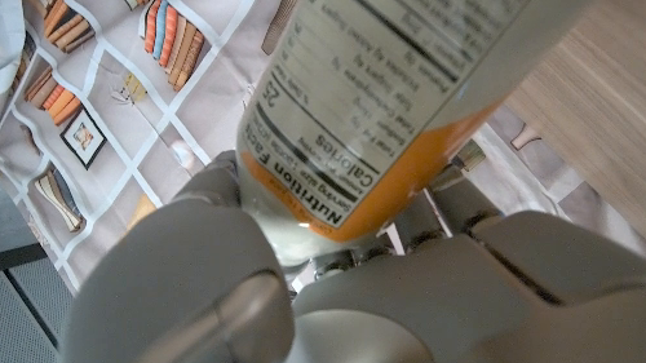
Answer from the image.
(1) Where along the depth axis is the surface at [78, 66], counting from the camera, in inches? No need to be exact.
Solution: 25 inches
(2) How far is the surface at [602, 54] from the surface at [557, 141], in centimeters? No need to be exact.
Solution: 17 centimeters
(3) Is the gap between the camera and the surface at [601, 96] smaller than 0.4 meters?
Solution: Yep
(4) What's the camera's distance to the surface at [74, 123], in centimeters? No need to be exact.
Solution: 64 centimeters
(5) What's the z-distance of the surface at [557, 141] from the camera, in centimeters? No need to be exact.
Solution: 33 centimeters
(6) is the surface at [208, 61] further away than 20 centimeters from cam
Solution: Yep
